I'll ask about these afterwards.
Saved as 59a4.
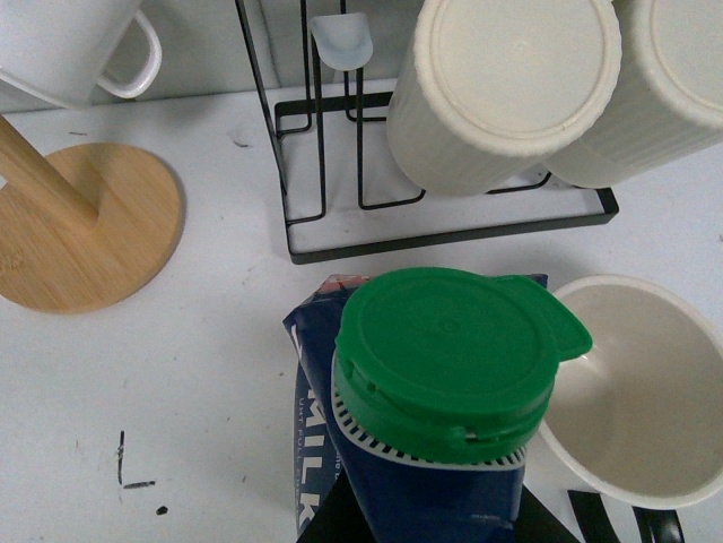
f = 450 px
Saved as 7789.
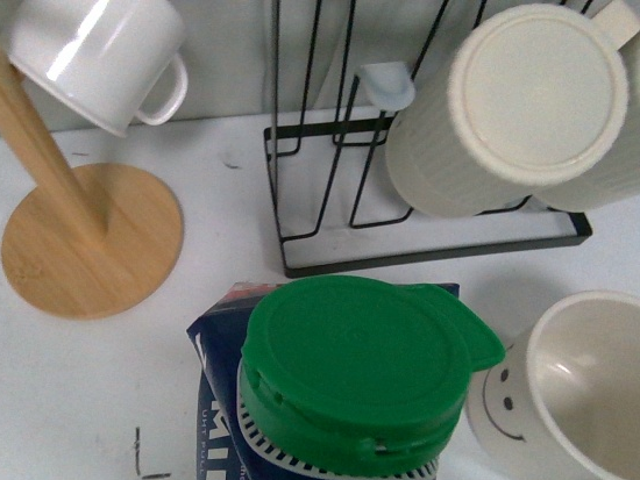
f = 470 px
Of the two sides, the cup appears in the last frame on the left.
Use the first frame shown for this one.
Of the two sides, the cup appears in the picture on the right.
